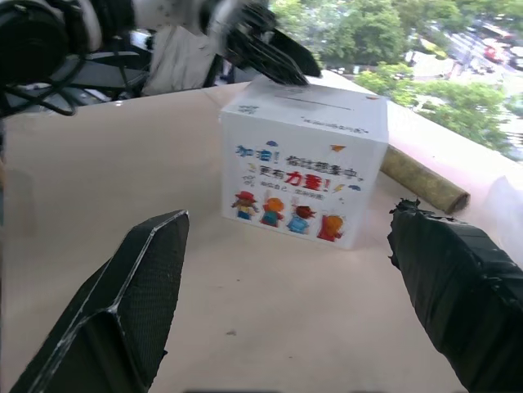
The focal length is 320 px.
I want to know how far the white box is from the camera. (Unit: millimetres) roughly 314 millimetres
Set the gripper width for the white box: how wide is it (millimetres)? roughly 160 millimetres
